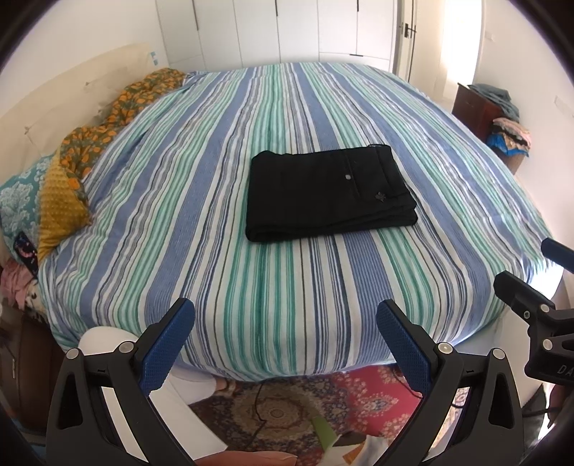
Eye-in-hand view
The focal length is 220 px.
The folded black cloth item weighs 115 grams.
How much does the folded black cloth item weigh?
The folded black cloth item weighs 115 grams.
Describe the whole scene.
The photo looks down on a bed with a blue, green and white striped cover and a folded black cloth item lying on it. White cabinet doors stand behind the bed, patterned fabrics are bunched up on the left, and a reddish patterned rug covers the floor in front. Black gripper parts show along the lower and right edges.
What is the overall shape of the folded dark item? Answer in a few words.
Roughly rectangular.
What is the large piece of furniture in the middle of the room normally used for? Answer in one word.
Sleeping
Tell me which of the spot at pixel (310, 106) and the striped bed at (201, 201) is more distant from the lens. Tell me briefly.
Looks like the spot at pixel (310, 106).
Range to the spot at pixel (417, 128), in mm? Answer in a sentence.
I'd say 599 mm.
